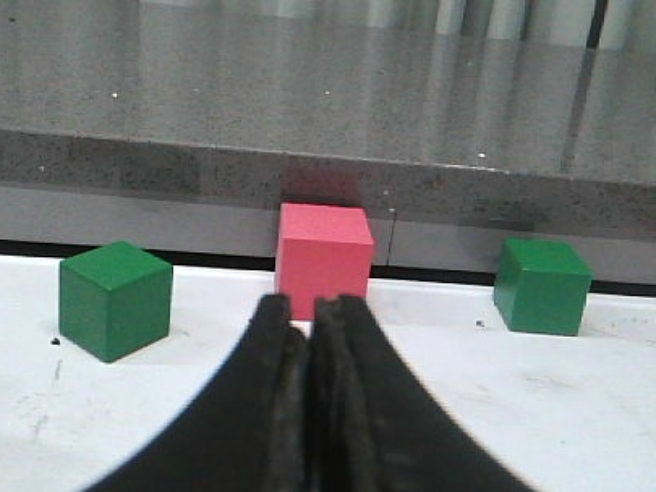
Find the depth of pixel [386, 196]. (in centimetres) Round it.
about 58cm

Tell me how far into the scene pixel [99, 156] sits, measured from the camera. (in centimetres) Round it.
about 55cm

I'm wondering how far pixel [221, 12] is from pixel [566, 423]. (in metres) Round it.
about 0.82m

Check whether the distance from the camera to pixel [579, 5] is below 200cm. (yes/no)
yes

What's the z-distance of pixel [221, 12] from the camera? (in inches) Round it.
about 43in

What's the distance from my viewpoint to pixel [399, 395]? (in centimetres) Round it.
about 9cm

